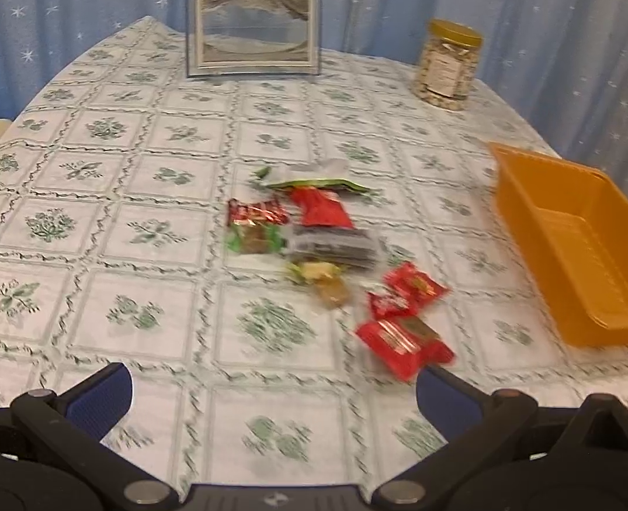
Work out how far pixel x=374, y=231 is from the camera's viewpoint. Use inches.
Close to 16.4 inches.
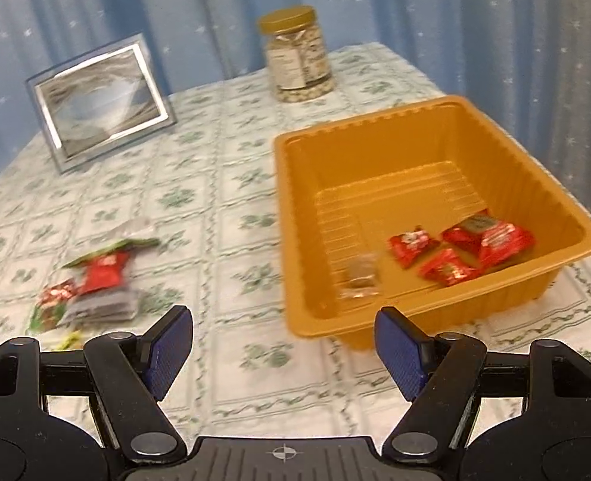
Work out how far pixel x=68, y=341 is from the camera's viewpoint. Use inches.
Close to 14.8 inches.
